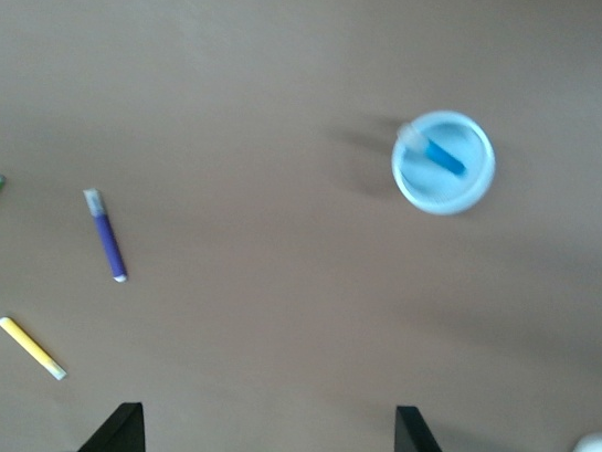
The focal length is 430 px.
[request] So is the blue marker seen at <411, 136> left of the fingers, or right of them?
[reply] From what I can see, right.
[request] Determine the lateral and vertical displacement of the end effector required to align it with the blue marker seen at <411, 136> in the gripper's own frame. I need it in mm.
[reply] Move the gripper 117 mm right and 148 mm up.
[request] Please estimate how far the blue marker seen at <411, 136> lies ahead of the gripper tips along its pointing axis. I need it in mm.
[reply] Around 257 mm to go.
